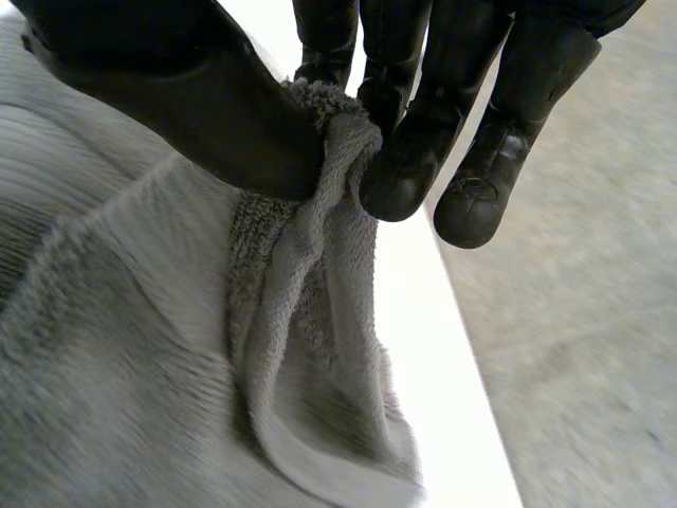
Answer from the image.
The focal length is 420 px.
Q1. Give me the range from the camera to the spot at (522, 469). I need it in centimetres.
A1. 53 centimetres, roughly.

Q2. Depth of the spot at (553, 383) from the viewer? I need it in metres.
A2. The camera is 0.54 metres from the spot at (553, 383).

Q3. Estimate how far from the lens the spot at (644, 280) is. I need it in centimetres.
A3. The camera is 51 centimetres from the spot at (644, 280).

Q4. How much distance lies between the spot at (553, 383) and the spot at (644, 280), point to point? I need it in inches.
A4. I'd say 7 inches.

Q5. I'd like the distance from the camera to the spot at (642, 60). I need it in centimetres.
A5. About 59 centimetres.

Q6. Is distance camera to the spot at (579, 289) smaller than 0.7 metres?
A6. Yep.

